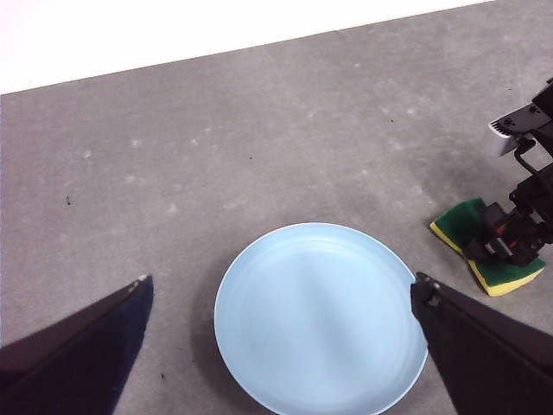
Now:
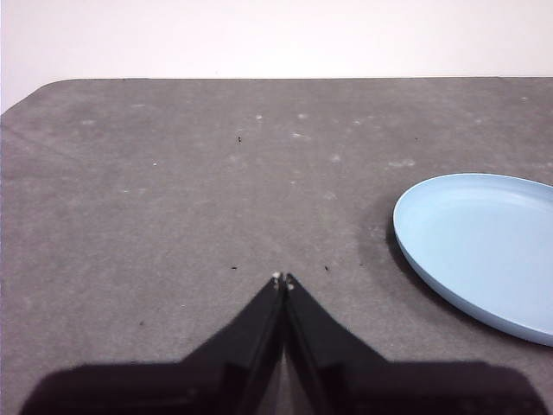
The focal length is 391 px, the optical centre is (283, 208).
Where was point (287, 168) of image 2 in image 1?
[122, 238]
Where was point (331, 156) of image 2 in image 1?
[167, 206]
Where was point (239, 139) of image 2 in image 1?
[68, 200]
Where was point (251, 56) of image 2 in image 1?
[65, 56]
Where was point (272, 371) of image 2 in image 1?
on the gripper
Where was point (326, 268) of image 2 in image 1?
[161, 376]
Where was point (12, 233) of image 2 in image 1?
out of view
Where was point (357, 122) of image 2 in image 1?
[194, 141]
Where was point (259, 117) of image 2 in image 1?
[88, 154]
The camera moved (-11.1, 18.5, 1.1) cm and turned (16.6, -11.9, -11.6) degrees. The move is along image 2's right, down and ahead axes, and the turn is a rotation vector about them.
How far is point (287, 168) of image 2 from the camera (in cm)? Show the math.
Same point in image 1: (122, 238)
Lens distortion: small
With the camera's turn undone = (122, 238) rotated by (-16.6, 11.9, 11.6) degrees = (191, 326)
Parallax in y = 326 − 168 = 158 px
Pixels from centre = 326 − 208 = 118 px
Depth = (focal length × move down − pixels from centre × move ahead) / parallax = (391 × 18.5 − 118 × 1.1) / 158 = (7233.5 − 129.8) / 158 = 7103.7 / 158 = 45.0 cm
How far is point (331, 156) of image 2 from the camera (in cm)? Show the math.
Same point in image 1: (167, 206)
Lens distortion: small
With the camera's turn undone = (167, 206) rotated by (-16.6, 11.9, 11.6) degrees = (240, 304)
Parallax in y = 304 − 156 = 148 px
Pixels from centre = 304 − 208 = 96 px
Depth = (focal length × move down − pixels from centre × move ahead) / parallax = (391 × 18.5 − 96 × 1.1) / 148 = (7233.5 − 105.6) / 148 = 7127.9 / 148 = 48.2 cm
